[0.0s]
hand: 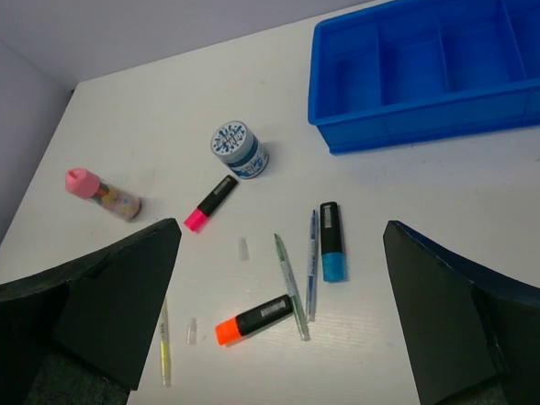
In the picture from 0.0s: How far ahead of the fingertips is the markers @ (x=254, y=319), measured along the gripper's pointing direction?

The forward distance from the fingertips along the gripper's axis to the markers @ (x=254, y=319) is 7.5 cm.

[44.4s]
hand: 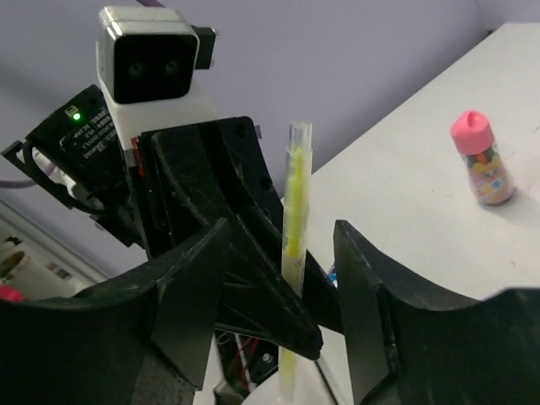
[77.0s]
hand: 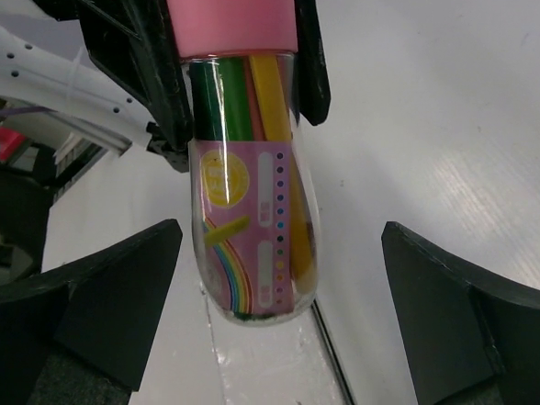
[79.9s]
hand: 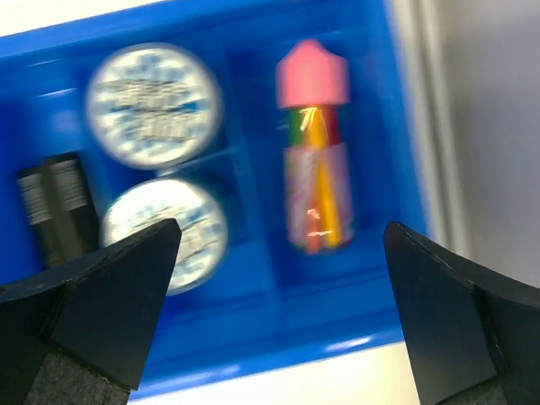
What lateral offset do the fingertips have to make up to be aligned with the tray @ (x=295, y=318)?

Measured left/right from the fingertips, the tray @ (x=295, y=318) sits 0.7 cm right.

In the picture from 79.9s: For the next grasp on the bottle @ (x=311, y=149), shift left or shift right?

For alignment with the bottle @ (x=311, y=149), the direction of travel is right.

